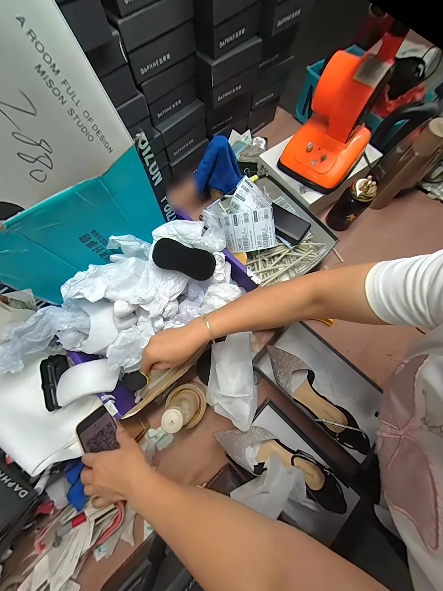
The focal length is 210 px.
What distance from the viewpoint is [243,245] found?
0.56 meters

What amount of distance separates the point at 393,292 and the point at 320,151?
48.3 cm

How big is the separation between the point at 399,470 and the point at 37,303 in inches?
24.85

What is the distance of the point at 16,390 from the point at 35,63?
55.7 centimetres

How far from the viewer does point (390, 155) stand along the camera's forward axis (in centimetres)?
64.8

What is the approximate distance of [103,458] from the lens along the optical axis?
0.35 metres

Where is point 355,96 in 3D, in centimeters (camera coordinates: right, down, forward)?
(30.1, -44.9, 47.0)

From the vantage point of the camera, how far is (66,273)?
0.42 m

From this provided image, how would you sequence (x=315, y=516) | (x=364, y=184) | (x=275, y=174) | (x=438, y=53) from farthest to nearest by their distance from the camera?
(x=438, y=53) > (x=275, y=174) > (x=364, y=184) > (x=315, y=516)

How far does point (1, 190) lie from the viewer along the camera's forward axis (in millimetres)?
269

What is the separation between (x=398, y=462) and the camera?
234 mm

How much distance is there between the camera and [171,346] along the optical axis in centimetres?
35.2

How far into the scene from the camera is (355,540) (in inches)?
17.59

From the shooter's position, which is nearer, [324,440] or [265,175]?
[324,440]

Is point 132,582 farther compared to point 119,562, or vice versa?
point 119,562

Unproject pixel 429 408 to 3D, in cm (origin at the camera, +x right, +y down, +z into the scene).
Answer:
(21.5, 11.7, 21.6)

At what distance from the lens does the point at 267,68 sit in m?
0.61

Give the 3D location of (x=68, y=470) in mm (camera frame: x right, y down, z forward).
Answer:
(-309, 354, 422)

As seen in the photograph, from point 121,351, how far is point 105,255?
207 millimetres

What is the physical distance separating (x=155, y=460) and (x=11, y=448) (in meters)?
0.28

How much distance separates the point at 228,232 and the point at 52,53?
1.319ft

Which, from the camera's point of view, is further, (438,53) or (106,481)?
(438,53)

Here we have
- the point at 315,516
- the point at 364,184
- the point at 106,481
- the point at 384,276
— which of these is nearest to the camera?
the point at 384,276
